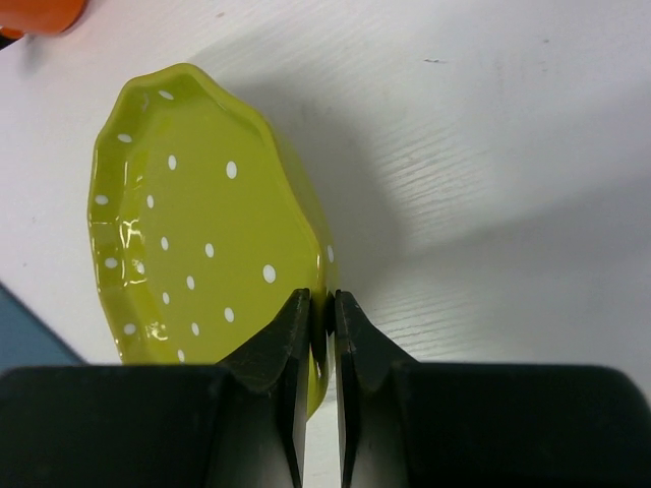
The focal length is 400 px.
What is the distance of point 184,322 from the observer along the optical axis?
0.23 meters

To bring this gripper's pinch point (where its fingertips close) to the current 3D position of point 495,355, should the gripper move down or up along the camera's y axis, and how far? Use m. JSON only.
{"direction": "down", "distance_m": 0.034}

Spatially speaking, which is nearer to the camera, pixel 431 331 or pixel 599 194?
pixel 599 194

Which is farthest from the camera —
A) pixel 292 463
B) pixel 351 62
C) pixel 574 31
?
pixel 351 62

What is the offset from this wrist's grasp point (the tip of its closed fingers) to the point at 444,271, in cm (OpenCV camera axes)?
(6.0, -0.6, 4.8)

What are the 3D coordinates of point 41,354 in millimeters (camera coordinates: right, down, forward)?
(-222, 89, 314)

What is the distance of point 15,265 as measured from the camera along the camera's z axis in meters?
0.31

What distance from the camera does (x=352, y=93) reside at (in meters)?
0.20

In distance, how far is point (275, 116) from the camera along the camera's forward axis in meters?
0.22

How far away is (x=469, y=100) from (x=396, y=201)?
57 mm

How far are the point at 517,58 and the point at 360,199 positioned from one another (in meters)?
0.09

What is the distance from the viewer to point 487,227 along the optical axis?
0.19 m

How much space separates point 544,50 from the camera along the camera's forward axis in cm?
16.9

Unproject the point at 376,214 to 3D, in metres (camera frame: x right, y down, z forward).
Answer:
(0.028, -0.014, 0.204)

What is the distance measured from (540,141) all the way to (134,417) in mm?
190

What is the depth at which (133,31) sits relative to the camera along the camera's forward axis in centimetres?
24.3

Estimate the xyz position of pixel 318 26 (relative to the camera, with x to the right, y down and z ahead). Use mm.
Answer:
(-2, -109, 202)

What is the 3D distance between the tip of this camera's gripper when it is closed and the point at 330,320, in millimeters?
10

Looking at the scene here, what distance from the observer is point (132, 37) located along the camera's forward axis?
24.4 cm

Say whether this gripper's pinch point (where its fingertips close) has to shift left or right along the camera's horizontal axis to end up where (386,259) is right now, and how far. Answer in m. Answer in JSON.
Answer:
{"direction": "right", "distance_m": 0.033}

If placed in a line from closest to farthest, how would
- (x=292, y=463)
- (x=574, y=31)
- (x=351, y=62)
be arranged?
(x=292, y=463)
(x=574, y=31)
(x=351, y=62)

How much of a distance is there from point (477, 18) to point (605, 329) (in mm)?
149

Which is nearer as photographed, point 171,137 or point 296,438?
point 296,438

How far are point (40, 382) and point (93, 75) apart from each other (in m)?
0.28

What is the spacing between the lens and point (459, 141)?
0.610ft

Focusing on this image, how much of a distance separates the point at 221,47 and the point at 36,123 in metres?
0.16

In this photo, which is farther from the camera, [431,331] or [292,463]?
[431,331]
